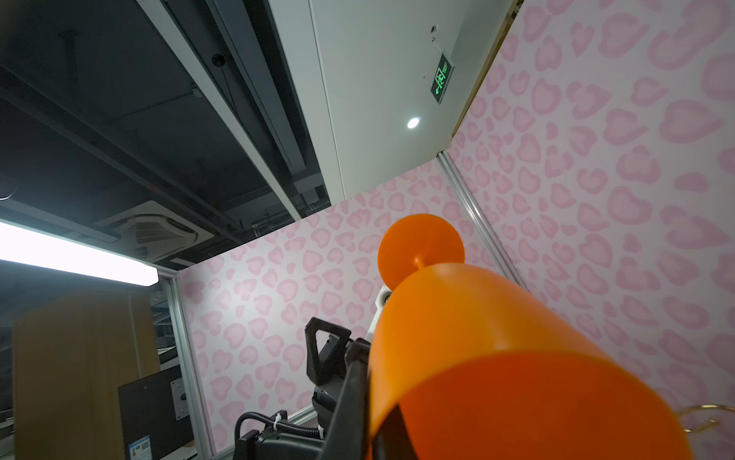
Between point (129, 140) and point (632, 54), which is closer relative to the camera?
point (632, 54)

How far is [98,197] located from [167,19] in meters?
1.80

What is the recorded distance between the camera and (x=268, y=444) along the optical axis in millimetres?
403

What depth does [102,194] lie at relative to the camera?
7.120 feet

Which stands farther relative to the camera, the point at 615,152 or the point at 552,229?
the point at 552,229

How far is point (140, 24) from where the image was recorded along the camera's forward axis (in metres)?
1.74

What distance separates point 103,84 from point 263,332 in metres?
2.39

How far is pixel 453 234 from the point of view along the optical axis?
0.22 meters

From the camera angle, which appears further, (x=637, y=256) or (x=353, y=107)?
(x=353, y=107)

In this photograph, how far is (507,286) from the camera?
0.299 ft

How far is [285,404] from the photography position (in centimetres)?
76.4

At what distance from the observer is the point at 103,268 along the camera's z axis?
1.920ft

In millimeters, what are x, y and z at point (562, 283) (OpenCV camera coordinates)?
(531, 131, 690)

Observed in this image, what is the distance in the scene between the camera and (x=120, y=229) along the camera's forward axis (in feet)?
7.27

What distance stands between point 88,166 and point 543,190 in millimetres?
3083

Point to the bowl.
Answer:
(497,358)

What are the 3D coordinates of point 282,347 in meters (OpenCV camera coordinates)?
(-0.260, 0.343, 0.811)

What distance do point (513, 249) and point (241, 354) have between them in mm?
913
